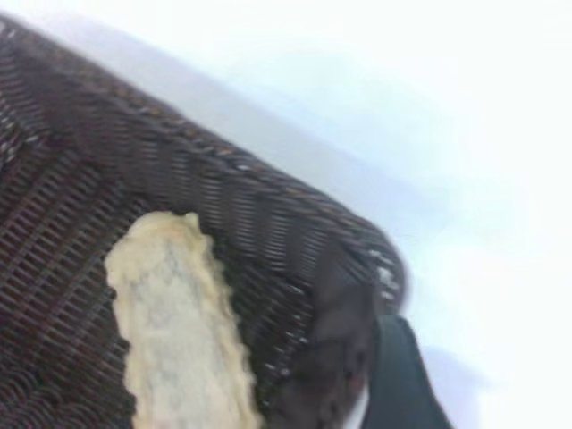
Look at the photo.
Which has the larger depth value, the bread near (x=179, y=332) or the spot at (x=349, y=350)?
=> bread near (x=179, y=332)
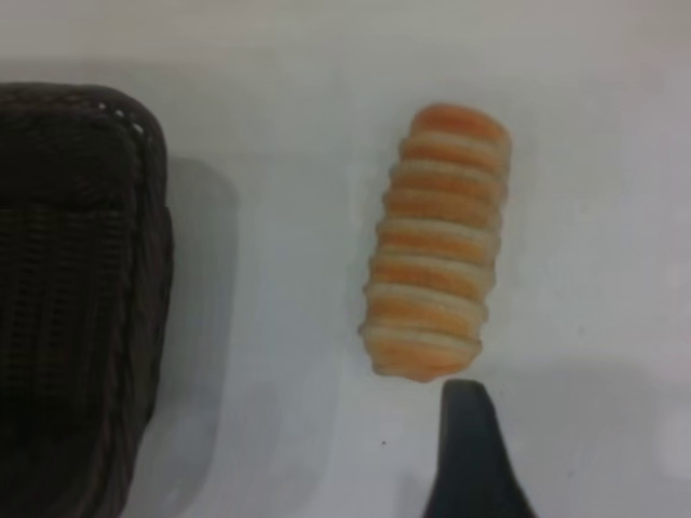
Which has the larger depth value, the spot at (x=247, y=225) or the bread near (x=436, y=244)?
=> spot at (x=247, y=225)
